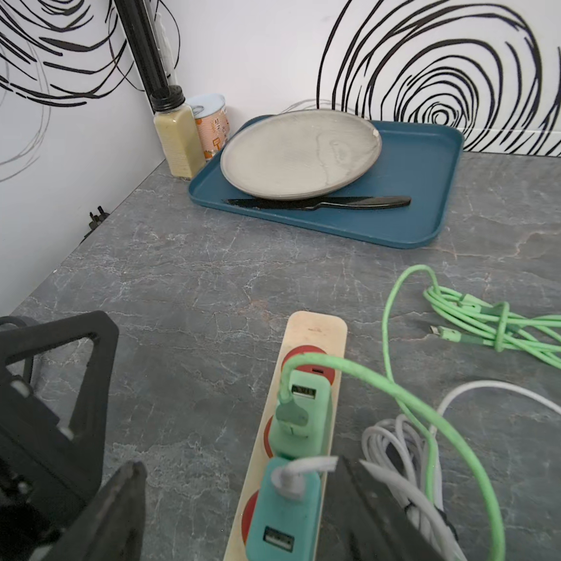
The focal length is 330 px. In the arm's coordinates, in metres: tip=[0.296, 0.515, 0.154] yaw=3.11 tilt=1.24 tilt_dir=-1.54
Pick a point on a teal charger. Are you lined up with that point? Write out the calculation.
Teal charger: pixel (281, 523)
Spot straight below the gripper: (267, 520)
Gap right in the image ≈ 0.006 m
Gap up in the image ≈ -0.001 m
Image right, in the arm's axes = (cos(yaw), sin(yaw)) = (cos(3.11), sin(3.11)) = (-1.000, 0.032)
Image up, in the arm's axes = (-sin(yaw), cos(yaw)) = (-0.032, -1.000)
Move = gap right × image right + gap up × image up = 0.006 × (-1.000, 0.032) + (-0.001) × (-0.032, -1.000) = (-0.006, 0.001) m
Goal = tip + move = (0.296, 0.515) + (-0.006, 0.001) = (0.290, 0.516) m
Length of the move = √((-0.006)² + 0.001²) = 0.006 m
Lined up (within 0.02 m)? 0.006 < 0.02, so yes
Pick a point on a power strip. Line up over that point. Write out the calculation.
Power strip: pixel (315, 337)
Spot straight below the gripper: (267, 520)
Gap right in the image ≈ 0.035 m
Gap up in the image ≈ 0.117 m
Image right, in the arm's axes = (cos(yaw), sin(yaw)) = (cos(3.11), sin(3.11)) = (-1.000, 0.032)
Image up, in the arm's axes = (-sin(yaw), cos(yaw)) = (-0.032, -1.000)
Move = gap right × image right + gap up × image up = 0.035 × (-1.000, 0.032) + 0.117 × (-0.032, -1.000) = (-0.039, -0.116) m
Goal = tip + move = (0.296, 0.515) + (-0.039, -0.116) = (0.257, 0.399) m
Length of the move = √((-0.039)² + (-0.116)²) = 0.122 m
Lined up before moving (within 0.02 m)? 0.122 ≥ 0.02, so no
